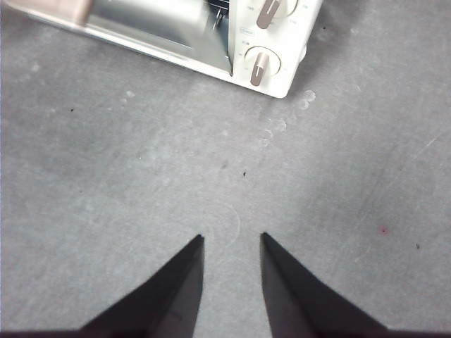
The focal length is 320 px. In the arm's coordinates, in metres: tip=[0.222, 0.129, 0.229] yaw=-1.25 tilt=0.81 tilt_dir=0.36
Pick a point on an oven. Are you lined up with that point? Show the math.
Oven: at (248, 44)
Spot straight below the gripper: (237, 287)
Offset right in the picture ≈ 0.010 m
Offset up in the picture ≈ 0.207 m
Picture right, in the arm's axes = (cos(yaw), sin(yaw)) = (cos(-1.25), sin(-1.25)) = (0.315, -0.949)
Picture up, in the arm's axes = (-sin(yaw), cos(yaw)) = (0.949, 0.315)
Move = offset right × picture right + offset up × picture up = 0.010 × (0.315, -0.949) + 0.207 × (0.949, 0.315) = (0.200, 0.056) m
New position = tip + move = (0.222, 0.129) + (0.200, 0.056) = (0.422, 0.185) m
Length of the move = √(0.200² + 0.056²) = 0.208 m
Lined up (within 0.02 m)? 0.208 ≥ 0.02, so no
